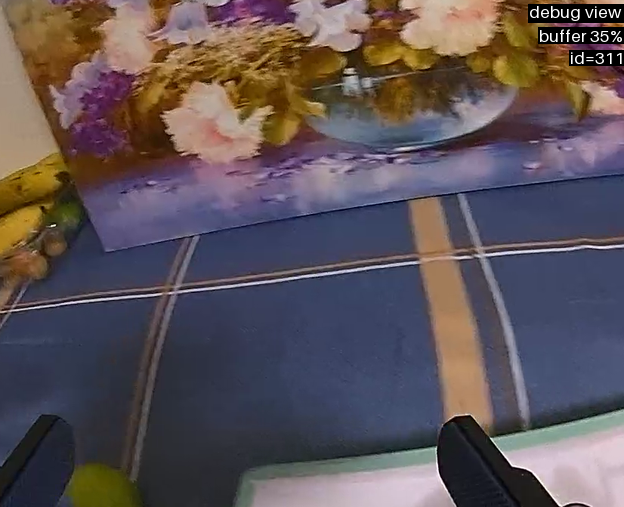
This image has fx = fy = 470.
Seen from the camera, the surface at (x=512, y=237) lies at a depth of 32.5 centimetres.
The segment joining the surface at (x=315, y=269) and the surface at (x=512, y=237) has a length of 15.1 centimetres.
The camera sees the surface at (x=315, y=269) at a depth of 34.6 centimetres.
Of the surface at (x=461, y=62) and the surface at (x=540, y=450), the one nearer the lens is the surface at (x=540, y=450).
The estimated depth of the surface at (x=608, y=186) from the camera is 34.6 centimetres.
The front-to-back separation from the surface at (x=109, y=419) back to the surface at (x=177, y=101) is 6.6 centimetres.
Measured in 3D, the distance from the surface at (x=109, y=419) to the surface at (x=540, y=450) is 27.2 centimetres.
